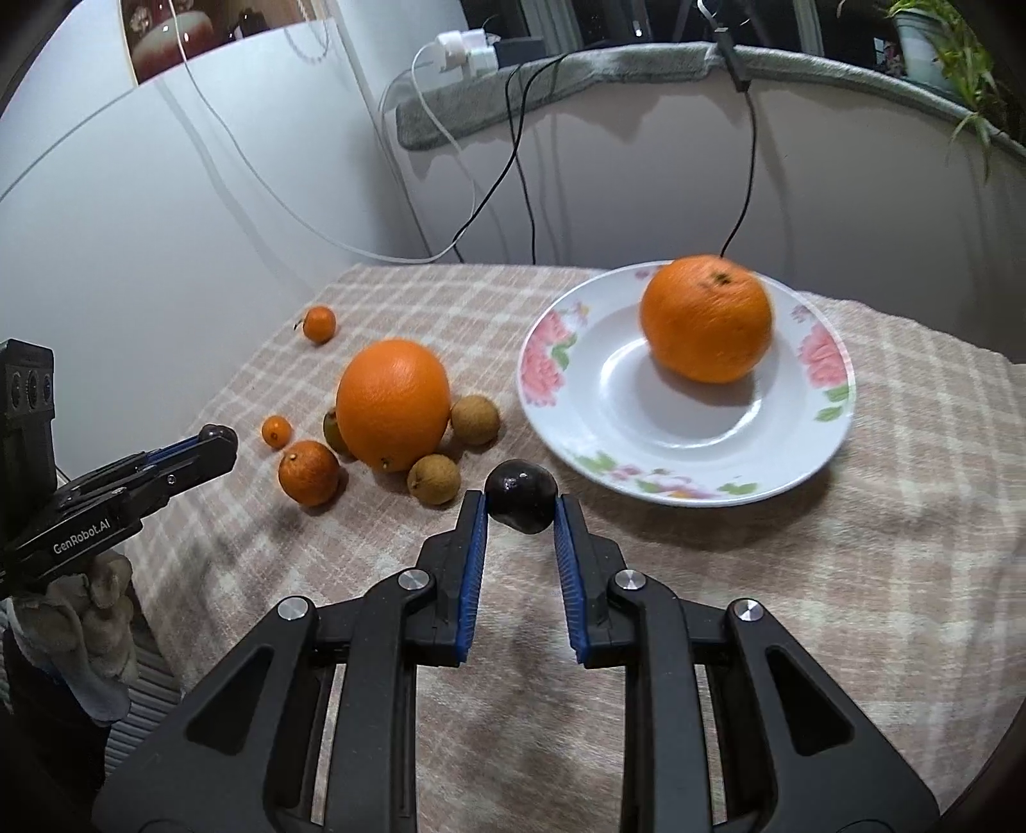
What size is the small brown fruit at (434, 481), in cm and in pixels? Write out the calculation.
Physical size: about 2.4 cm
Edges: (423, 458), (445, 502)
Size in pixels = sqrt((445 - 423)^2 + (502 - 458)^2) = 49 px
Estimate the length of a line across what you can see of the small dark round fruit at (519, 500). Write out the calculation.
Physical size: about 2.1 cm
Edges: (509, 526), (534, 464)
Size in pixels = sqrt((534 - 509)^2 + (526 - 464)^2) = 67 px
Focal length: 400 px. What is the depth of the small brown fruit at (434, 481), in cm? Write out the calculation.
Distance from the camera = focal length * physical size / size in pixels = 400 * 2.4 / 49 = 19.6 cm
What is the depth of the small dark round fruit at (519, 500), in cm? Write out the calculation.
Distance from the camera = focal length * physical size / size in pixels = 400 * 2.1 / 67 = 12.5 cm
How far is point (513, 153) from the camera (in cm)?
39.9
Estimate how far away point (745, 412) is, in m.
0.18
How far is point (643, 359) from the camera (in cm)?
22.5
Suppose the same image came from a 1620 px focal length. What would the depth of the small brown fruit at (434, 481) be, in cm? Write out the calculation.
Distance from the camera = focal length * physical size / size in pixels = 1620 * 2.4 / 49 = 79.3 cm
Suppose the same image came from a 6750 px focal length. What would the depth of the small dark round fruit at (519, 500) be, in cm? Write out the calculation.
Distance from the camera = focal length * physical size / size in pixels = 6750 * 2.1 / 67 = 211.6 cm
